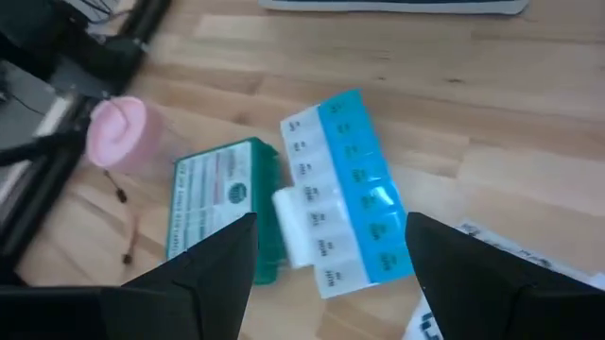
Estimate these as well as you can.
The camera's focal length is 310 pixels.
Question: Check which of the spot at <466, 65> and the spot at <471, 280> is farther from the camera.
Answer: The spot at <466, 65>

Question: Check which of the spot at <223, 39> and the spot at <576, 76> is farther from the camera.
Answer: The spot at <223, 39>

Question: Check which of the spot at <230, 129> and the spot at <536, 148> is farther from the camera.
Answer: The spot at <230, 129>

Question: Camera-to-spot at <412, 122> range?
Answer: Approximately 12.4 inches

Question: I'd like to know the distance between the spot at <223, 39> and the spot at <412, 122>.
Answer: Approximately 12.9 inches

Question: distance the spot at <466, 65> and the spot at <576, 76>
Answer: Approximately 3.5 inches

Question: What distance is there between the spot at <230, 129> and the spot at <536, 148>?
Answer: Approximately 13.1 inches

